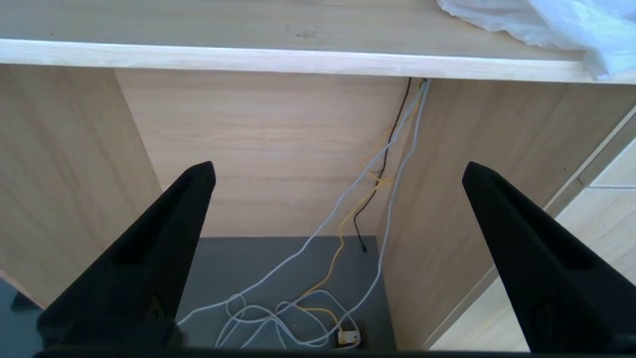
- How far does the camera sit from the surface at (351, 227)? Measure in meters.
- 1.206 m
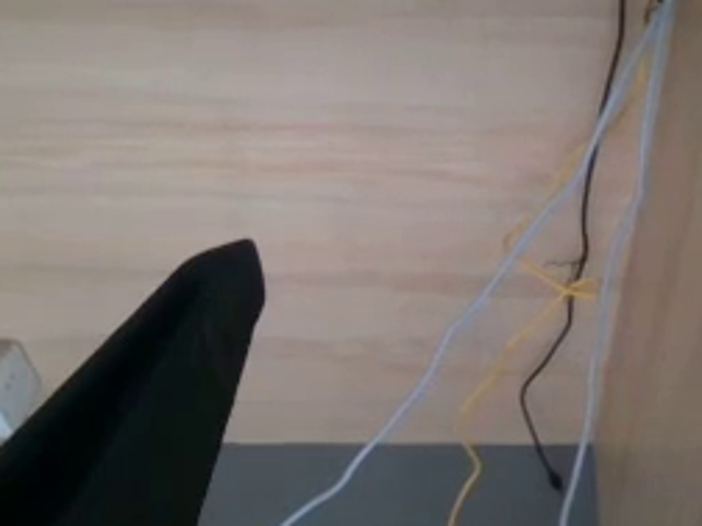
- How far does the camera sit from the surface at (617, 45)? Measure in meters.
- 0.788 m
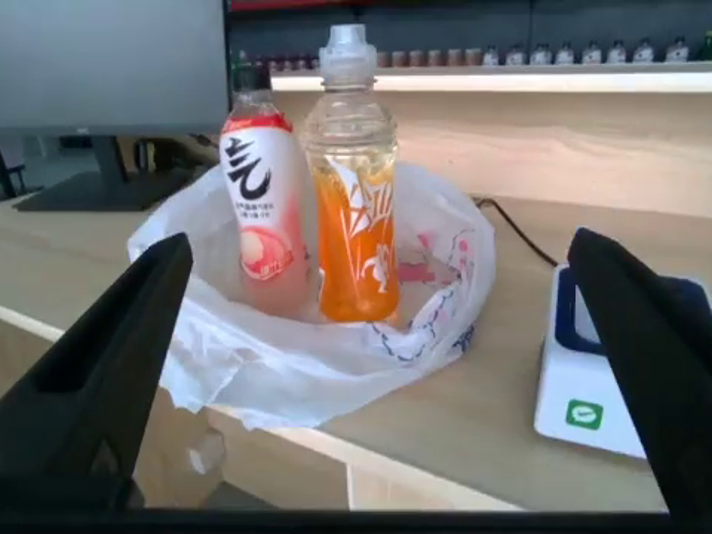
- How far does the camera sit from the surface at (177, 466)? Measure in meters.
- 1.241 m
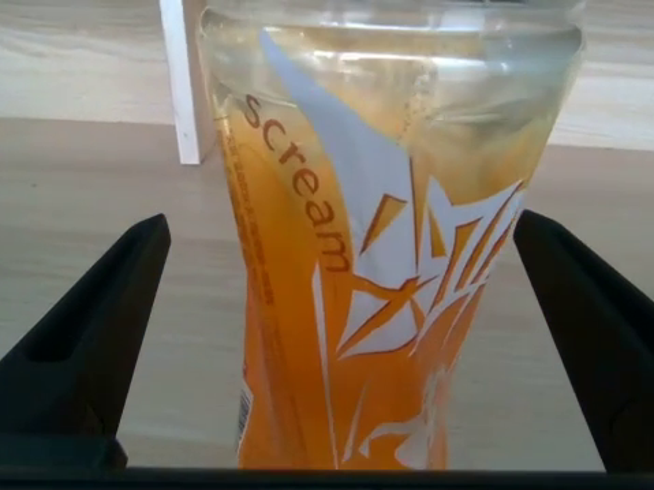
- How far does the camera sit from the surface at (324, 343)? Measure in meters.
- 0.089 m
